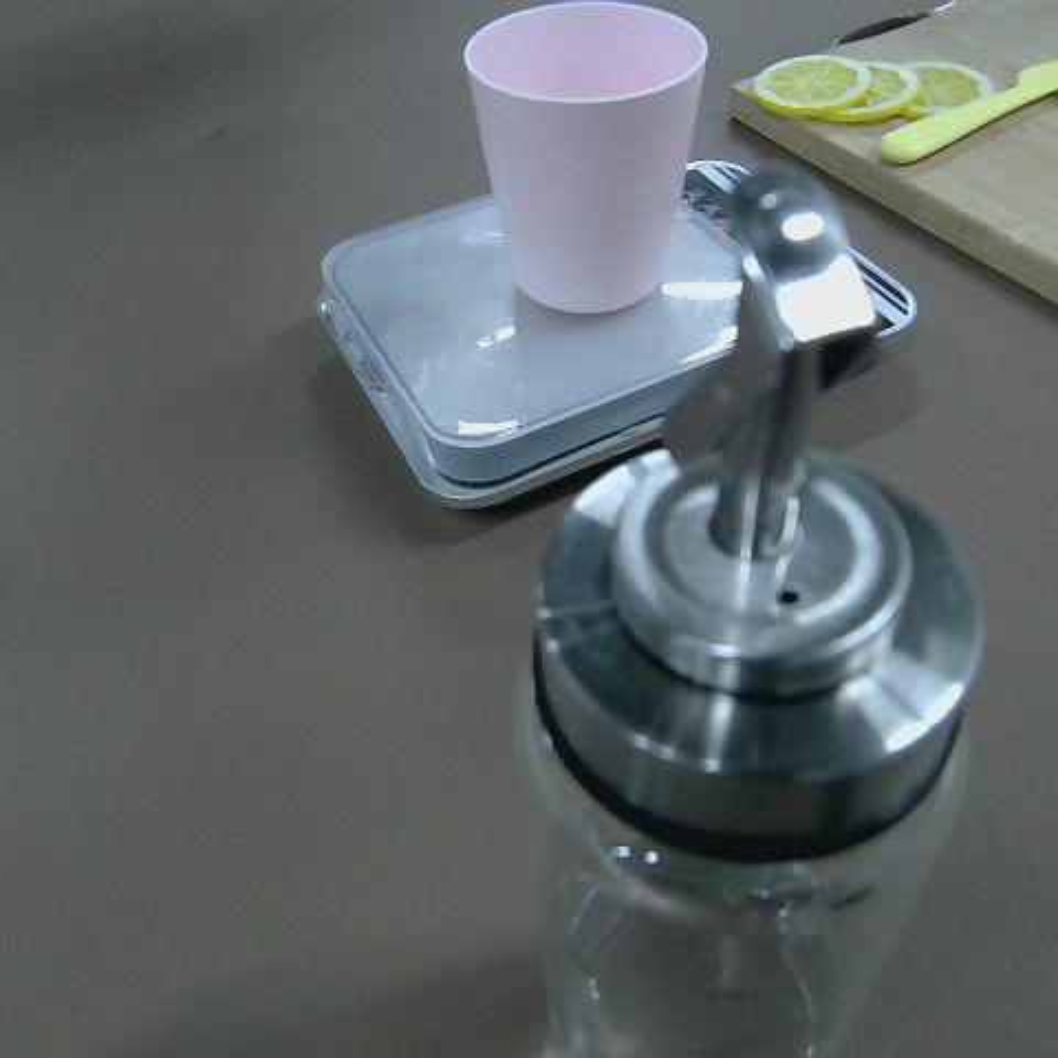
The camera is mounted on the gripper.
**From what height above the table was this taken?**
25.7 cm

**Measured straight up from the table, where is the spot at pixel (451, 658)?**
0.0 cm

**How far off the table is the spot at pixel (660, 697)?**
16.2 cm

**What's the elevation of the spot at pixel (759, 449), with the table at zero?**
18.6 cm

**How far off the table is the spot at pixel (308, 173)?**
0.0 cm

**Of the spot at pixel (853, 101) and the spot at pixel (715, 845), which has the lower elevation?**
the spot at pixel (853, 101)

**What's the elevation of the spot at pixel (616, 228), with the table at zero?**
7.8 cm

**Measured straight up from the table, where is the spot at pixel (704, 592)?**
16.8 cm

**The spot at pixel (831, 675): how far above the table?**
16.4 cm

